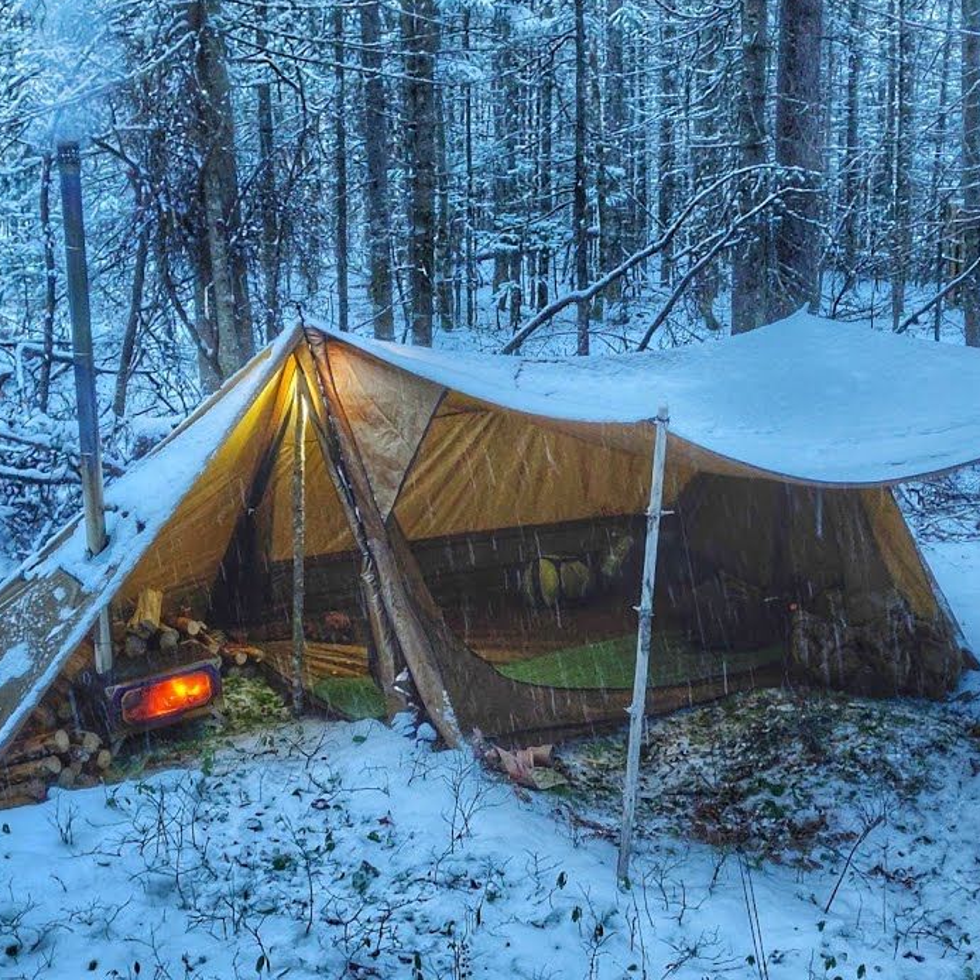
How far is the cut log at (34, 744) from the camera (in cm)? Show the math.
Edge pixels: (5, 758), (72, 743)
Physical span ~ 30.4 cm
Span in pixels = sqrt((72 - 5)**2 + (758 - 743)**2) = 69 px
Focal length ~ 1030 px
Distance from the camera = focal length * physical span / span in pixels = 1030 * 30.4 / 69 = 453.8 cm
